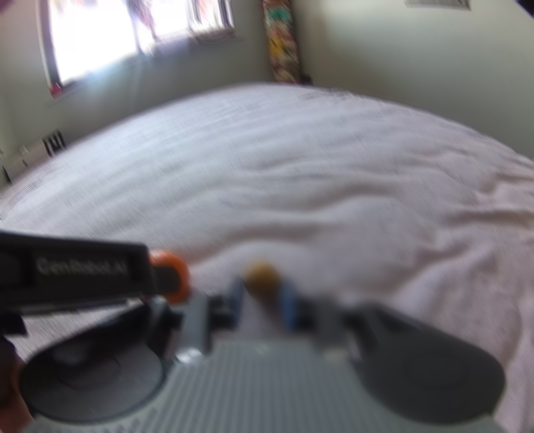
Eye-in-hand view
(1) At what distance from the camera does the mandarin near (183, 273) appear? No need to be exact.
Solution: Somewhere near 18 cm.
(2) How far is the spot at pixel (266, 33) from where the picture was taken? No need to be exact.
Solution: About 185 cm.
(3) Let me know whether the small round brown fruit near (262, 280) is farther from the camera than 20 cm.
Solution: No.
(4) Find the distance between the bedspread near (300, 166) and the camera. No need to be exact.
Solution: The camera is 33 cm from the bedspread near (300, 166).
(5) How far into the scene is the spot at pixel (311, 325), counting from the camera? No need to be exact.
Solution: Roughly 9 cm from the viewpoint.
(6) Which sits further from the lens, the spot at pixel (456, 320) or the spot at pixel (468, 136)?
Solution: It would be the spot at pixel (468, 136).
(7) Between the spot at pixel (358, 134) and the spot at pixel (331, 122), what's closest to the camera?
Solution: Looks like the spot at pixel (358, 134).
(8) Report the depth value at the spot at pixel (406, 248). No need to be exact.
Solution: I'd say 19 cm.
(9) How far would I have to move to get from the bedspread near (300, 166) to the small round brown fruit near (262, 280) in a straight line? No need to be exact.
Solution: About 22 cm apart.
